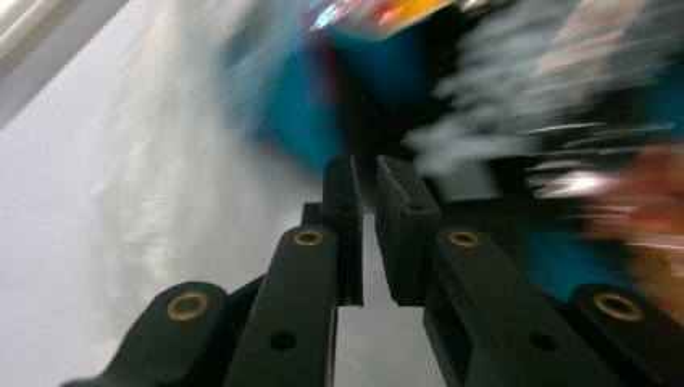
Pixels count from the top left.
> Would the point at (210, 336) be farther from the viewpoint than the point at (271, 113)? Yes or no?
no
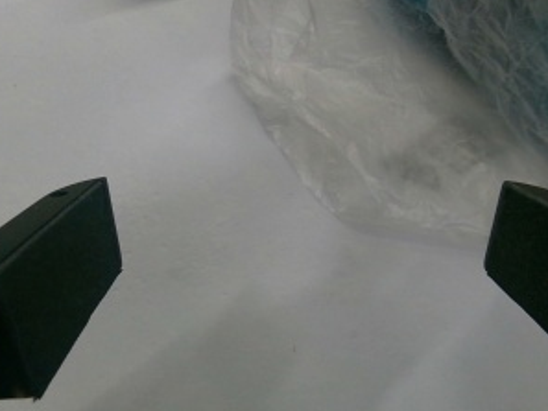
> Would the point at (262, 345) be farther from the viewpoint than the point at (11, 319)? Yes or no?
yes
